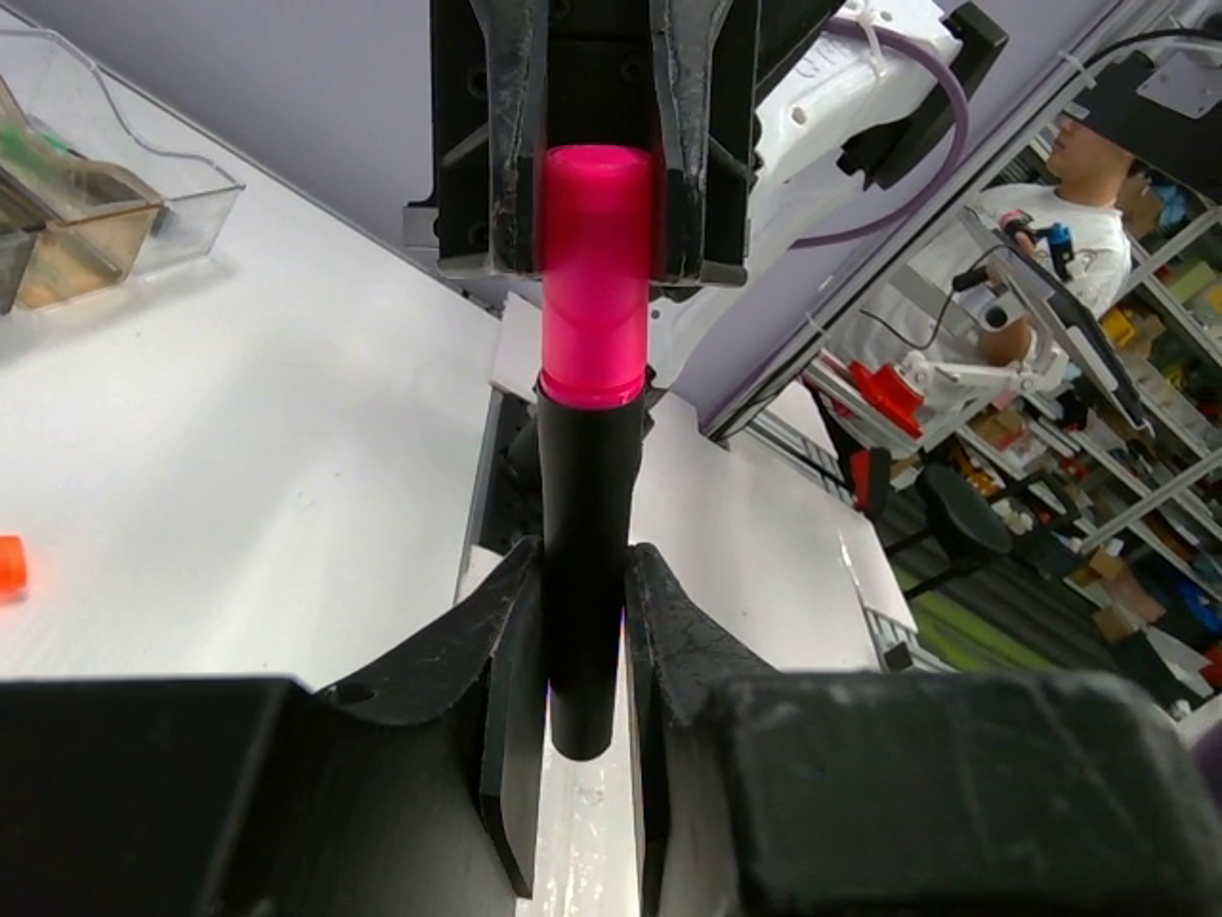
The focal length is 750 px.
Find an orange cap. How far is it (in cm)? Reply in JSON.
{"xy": [10, 566], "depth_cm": 31.8}
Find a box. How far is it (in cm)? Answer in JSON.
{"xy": [115, 191], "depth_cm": 45.4}
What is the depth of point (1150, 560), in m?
4.94
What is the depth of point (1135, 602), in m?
4.96
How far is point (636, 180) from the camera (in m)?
0.09
